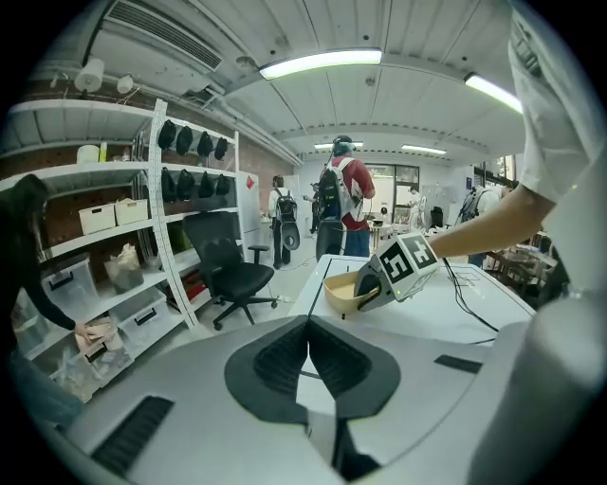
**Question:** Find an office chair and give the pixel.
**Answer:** <228, 269>

